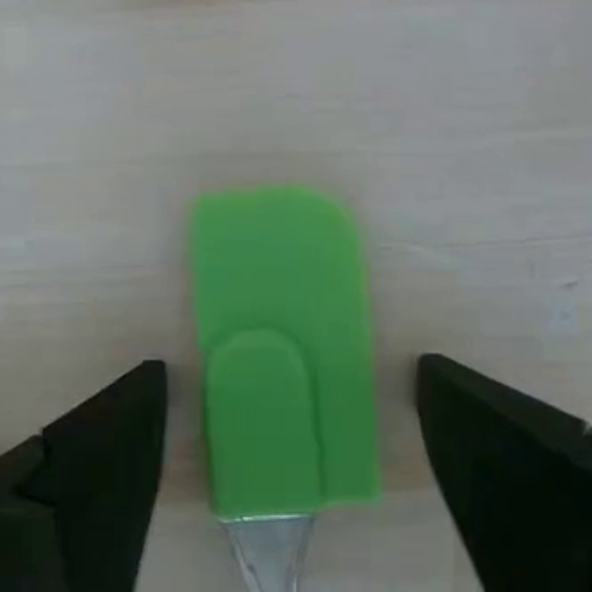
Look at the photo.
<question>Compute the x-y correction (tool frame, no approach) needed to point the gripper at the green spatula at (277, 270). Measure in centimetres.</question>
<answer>left by 0.2, up by 2.2</answer>
